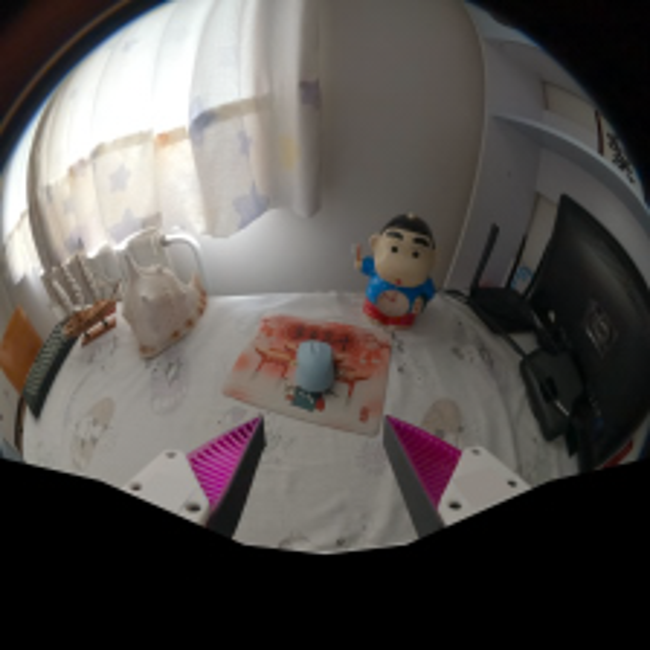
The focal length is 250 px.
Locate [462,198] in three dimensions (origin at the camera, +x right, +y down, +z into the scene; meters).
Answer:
(0.407, -0.370, 0.602)

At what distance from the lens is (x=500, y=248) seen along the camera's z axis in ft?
2.26

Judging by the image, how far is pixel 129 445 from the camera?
288mm

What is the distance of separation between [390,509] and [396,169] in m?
0.73

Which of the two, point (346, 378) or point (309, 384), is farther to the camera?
point (346, 378)

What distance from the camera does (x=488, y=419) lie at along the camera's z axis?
1.183ft

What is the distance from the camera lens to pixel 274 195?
597mm

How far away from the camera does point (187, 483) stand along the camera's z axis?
0.236 ft

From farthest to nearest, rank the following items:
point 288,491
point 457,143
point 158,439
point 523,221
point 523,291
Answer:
1. point 523,221
2. point 523,291
3. point 457,143
4. point 158,439
5. point 288,491

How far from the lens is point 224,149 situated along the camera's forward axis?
0.41 meters

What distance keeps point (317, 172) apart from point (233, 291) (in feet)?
1.59

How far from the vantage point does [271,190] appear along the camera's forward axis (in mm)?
586

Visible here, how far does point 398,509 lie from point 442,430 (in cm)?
14.8

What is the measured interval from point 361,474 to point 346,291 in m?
0.62

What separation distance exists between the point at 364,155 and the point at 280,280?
46.0 centimetres

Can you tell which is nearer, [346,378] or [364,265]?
[346,378]

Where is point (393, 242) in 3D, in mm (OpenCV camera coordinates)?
(109, -132, 385)

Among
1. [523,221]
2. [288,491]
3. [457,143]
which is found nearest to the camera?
[288,491]

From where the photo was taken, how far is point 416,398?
39.6 centimetres

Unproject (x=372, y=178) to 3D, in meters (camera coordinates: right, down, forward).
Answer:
(0.125, -0.381, 0.579)

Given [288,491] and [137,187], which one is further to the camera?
[137,187]

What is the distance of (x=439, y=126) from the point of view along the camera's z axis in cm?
45.3

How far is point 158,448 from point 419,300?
1.724 feet
